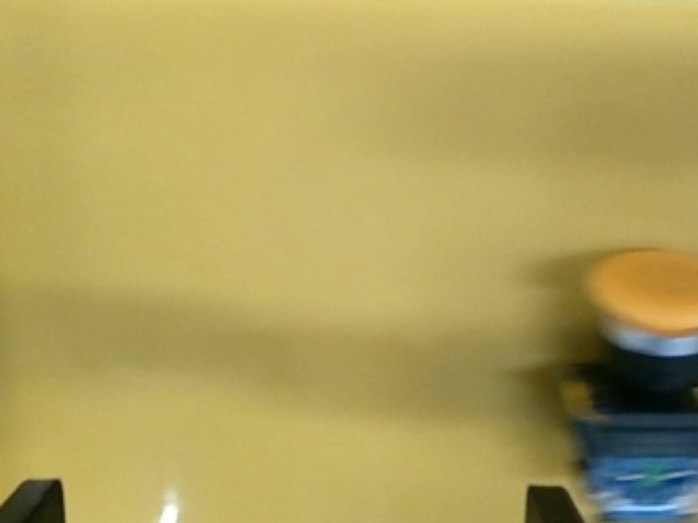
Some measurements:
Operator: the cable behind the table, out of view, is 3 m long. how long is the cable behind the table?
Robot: 3 m
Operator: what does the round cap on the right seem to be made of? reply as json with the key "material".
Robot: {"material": "plastic"}
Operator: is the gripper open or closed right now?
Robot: the gripper is open, with its two dark fingertips set well apart.
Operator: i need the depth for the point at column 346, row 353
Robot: 10.0 inches
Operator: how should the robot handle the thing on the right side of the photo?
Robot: grip it by its sides and avoid pushing down on the round top, in case it presses in.
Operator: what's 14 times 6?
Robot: 14 times 6 is 84.
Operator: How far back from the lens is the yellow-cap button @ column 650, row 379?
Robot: 8.8 inches
